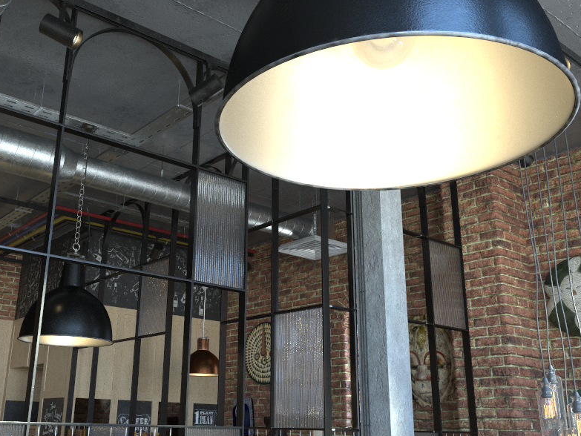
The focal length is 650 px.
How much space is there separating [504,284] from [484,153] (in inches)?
140

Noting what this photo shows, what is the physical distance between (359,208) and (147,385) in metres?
3.47

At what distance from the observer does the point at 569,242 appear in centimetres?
461

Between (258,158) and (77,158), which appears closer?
(258,158)

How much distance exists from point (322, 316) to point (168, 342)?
1.62m

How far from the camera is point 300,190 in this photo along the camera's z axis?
552 centimetres

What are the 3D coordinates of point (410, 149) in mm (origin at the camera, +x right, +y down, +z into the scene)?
(226, -130, 1259)

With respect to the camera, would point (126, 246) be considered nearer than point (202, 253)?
No

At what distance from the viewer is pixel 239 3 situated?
3060mm

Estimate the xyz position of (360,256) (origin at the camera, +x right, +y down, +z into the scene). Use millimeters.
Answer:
(414, 225, 3906)

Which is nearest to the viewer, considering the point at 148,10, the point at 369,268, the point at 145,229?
the point at 148,10

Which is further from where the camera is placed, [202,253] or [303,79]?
[202,253]

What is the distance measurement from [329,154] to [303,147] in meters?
0.06

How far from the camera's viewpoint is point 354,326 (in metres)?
3.84

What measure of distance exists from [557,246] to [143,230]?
3153 mm

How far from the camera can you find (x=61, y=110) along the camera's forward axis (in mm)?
2864

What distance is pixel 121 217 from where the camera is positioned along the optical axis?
6203 mm

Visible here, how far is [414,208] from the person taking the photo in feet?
18.5

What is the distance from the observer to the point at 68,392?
582cm

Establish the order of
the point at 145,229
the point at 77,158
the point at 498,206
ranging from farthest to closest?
the point at 145,229
the point at 498,206
the point at 77,158

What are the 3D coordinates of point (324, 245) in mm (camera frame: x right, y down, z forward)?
(195, 156, 3804)

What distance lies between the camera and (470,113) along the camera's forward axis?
1203mm

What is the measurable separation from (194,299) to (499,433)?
3.65 m
